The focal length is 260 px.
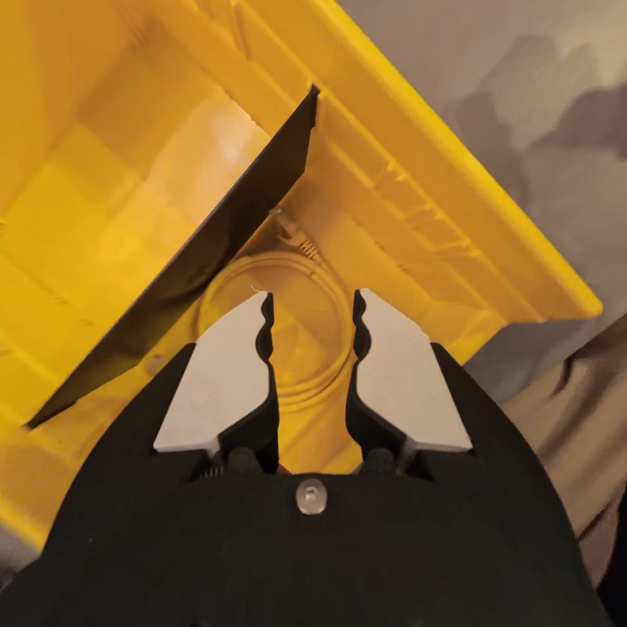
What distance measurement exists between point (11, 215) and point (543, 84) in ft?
1.213

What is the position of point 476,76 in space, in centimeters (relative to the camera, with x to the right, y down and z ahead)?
(10.9, -15.8, 17.6)

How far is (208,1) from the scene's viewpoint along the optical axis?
0.112 metres

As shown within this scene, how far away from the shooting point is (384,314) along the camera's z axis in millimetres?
106

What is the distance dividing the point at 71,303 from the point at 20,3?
15.5cm

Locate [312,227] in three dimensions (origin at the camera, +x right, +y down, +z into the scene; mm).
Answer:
(-1, -60, 186)

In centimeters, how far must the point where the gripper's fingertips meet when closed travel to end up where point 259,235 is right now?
7.2

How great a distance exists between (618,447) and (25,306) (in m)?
0.436

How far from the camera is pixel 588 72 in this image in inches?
6.93

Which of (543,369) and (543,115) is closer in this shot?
(543,115)

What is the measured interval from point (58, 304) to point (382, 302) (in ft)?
0.715

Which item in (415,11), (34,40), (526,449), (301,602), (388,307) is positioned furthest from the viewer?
(415,11)

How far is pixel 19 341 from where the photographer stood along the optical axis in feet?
0.487

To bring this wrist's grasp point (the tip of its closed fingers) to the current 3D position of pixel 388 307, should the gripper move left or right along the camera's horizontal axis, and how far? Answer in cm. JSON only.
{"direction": "right", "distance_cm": 3.1}

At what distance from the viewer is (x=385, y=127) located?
0.098 m

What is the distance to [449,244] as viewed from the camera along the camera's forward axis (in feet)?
0.413

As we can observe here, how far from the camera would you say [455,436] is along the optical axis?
0.206ft

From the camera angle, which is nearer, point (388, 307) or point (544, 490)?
point (544, 490)

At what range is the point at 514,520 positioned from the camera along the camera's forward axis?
0.161 ft

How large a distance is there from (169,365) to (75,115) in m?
0.201

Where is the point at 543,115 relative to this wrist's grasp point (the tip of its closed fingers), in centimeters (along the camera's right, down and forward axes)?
(15.7, -12.5, 3.7)

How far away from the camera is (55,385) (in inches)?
5.77

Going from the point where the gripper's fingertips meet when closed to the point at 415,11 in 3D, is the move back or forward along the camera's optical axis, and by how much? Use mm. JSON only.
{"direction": "forward", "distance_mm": 27}

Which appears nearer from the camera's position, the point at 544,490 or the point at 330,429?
the point at 544,490

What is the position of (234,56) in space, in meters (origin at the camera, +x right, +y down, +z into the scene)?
(-0.040, -0.129, 0.132)

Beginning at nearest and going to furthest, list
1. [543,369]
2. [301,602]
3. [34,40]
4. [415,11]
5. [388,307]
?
[301,602] < [388,307] < [34,40] < [415,11] < [543,369]

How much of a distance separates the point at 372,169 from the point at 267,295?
0.253 feet
